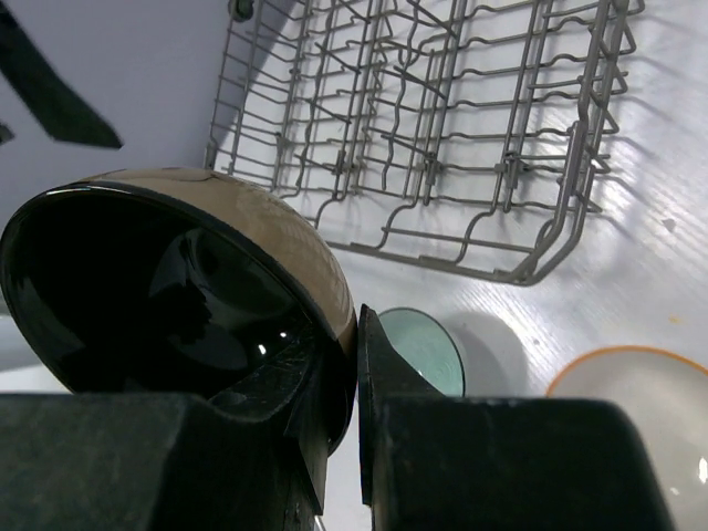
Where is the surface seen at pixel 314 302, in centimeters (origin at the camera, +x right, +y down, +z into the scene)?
(-1.2, 1.0, 10.9)

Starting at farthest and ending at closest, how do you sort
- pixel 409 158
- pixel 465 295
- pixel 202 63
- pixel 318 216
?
pixel 202 63, pixel 318 216, pixel 409 158, pixel 465 295

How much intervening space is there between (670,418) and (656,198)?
146 mm

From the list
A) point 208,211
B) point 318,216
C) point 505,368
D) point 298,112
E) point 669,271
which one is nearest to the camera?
point 208,211

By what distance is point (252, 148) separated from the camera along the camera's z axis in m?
0.636

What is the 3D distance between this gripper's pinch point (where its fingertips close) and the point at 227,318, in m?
0.059

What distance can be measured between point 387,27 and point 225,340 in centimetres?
41.2

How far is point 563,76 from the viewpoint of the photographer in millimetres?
345

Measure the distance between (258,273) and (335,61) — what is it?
44.5 cm

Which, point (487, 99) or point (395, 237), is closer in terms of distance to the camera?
point (487, 99)

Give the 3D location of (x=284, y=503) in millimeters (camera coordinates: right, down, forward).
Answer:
(-11, 35, 62)

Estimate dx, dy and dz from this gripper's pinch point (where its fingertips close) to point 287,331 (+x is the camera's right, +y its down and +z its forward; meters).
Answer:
(-0.025, 0.009, 0.026)

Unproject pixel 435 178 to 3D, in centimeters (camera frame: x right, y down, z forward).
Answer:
(7.0, -8.1, 41.9)

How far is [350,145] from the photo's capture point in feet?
1.646

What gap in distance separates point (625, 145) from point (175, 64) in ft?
2.010

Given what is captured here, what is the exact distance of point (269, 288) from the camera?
170 millimetres

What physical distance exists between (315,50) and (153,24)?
9.27 inches

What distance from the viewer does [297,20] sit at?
1.946 feet

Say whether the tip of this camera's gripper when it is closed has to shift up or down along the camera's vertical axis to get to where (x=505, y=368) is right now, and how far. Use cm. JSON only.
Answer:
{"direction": "down", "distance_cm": 6.9}

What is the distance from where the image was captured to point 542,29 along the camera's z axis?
35.5 cm

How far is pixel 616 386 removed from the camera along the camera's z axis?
294 millimetres

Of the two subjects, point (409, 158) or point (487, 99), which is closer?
point (487, 99)

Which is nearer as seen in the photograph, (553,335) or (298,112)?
(553,335)

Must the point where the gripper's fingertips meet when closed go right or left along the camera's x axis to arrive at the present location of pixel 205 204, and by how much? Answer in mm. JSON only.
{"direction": "left", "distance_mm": 35}

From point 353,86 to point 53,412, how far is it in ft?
1.680

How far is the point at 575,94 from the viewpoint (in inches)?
13.18

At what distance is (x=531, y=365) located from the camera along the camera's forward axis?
0.342 metres
